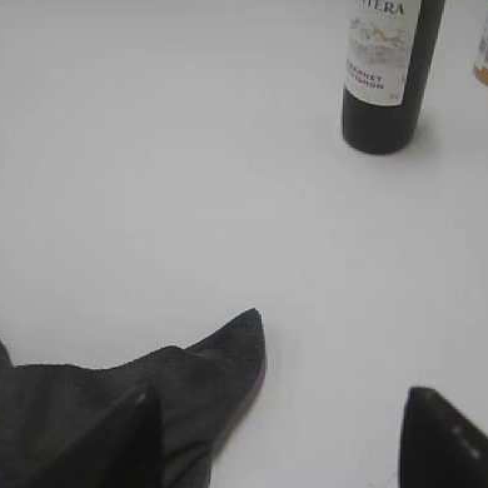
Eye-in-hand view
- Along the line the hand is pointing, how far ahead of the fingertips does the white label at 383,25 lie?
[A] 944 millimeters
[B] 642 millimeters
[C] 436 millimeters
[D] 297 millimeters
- [D] 297 millimeters
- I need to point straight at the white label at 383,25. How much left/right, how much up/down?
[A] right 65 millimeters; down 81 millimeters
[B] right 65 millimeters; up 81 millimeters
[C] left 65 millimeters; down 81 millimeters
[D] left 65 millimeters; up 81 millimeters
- [B] right 65 millimeters; up 81 millimeters
